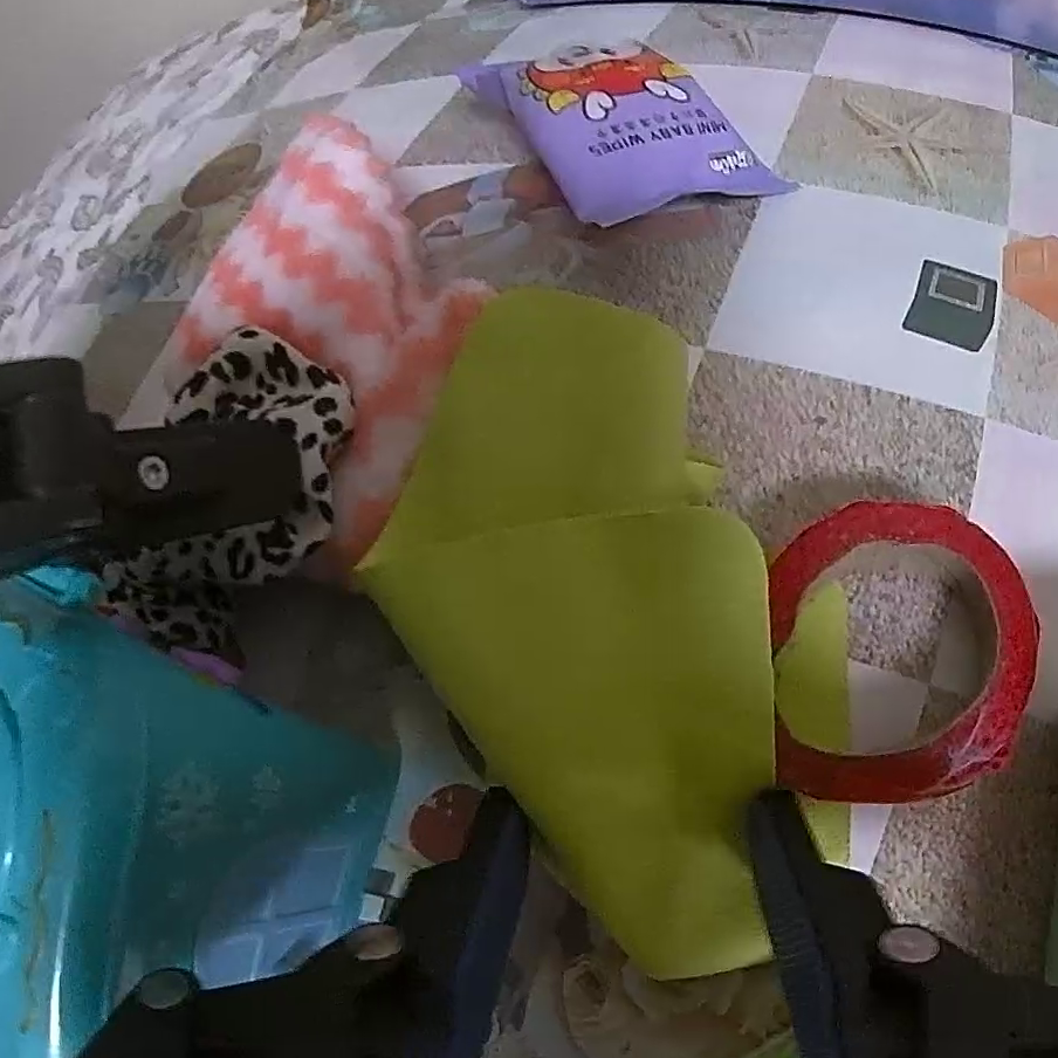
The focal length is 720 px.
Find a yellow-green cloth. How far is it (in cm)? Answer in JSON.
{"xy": [551, 571], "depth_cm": 10.9}
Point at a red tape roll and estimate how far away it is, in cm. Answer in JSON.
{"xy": [981, 741], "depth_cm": 10.9}
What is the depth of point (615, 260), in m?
0.171
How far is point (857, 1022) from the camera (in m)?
0.065
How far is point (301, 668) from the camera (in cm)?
15.9
